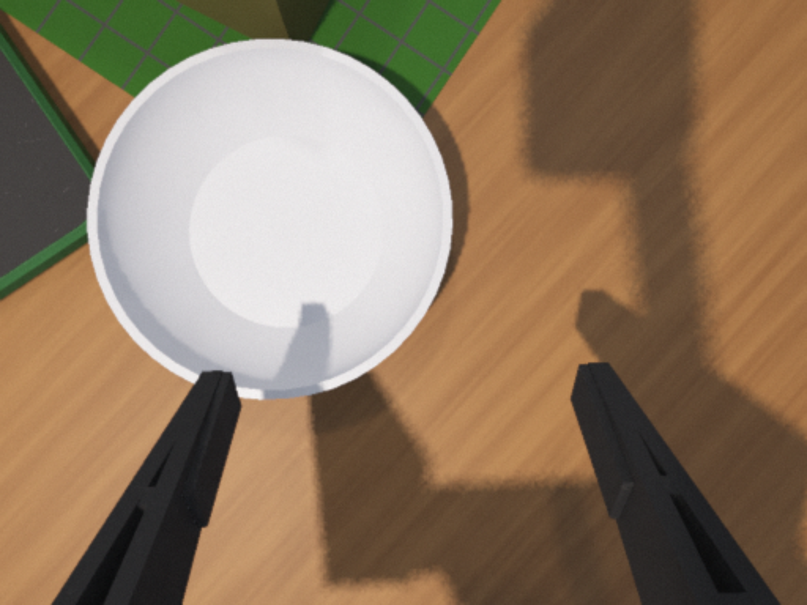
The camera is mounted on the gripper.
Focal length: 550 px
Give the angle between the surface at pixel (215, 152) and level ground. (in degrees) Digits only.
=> 40
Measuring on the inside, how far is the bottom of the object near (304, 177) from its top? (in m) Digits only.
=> 0.019
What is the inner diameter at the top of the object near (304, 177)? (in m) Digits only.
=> 0.081
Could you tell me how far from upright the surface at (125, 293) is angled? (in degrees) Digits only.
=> 20
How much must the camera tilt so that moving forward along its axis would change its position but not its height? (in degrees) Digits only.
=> 88
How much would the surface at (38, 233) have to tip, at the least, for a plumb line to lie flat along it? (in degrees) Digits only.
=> 90
